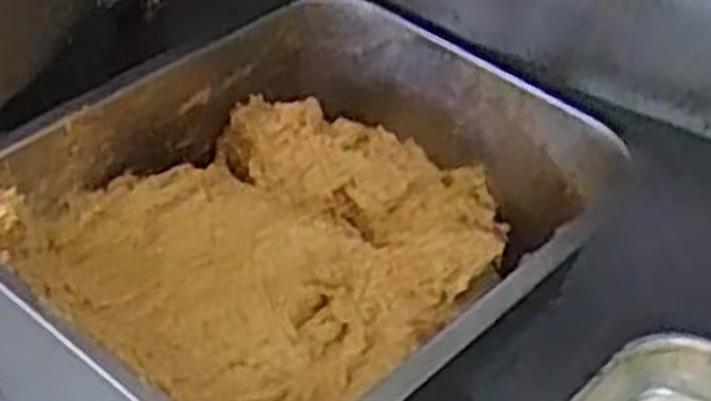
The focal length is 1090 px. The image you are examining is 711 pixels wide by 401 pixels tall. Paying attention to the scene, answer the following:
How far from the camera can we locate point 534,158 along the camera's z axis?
0.71 metres

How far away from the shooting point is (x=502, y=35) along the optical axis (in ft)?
3.58

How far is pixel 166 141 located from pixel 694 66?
51.7 cm

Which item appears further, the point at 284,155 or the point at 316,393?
the point at 284,155

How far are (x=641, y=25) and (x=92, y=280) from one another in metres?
0.62

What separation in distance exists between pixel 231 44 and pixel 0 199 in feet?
0.72

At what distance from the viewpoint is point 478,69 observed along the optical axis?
714 mm

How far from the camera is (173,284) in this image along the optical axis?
61.9cm

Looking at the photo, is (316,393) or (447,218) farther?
(447,218)

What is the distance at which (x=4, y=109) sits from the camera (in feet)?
1.91

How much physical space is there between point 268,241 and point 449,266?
0.10 metres

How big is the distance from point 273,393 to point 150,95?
20.9 cm

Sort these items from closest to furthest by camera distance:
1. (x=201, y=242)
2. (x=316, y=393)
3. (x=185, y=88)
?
(x=316, y=393)
(x=201, y=242)
(x=185, y=88)

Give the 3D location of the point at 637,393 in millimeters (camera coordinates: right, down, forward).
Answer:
(129, 90, 525)

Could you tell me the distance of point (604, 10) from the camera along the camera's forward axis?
1.04m

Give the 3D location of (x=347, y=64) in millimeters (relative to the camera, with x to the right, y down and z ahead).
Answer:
(-7, -95, 793)

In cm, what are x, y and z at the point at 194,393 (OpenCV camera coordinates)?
(-8.4, 10.1, 56.6)

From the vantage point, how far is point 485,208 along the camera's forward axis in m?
0.73

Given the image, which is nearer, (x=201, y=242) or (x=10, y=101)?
(x=10, y=101)

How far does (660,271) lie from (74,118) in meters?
0.46

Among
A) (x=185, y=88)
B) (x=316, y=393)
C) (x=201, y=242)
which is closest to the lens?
(x=316, y=393)

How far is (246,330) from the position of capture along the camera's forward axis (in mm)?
596

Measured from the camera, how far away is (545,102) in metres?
0.69
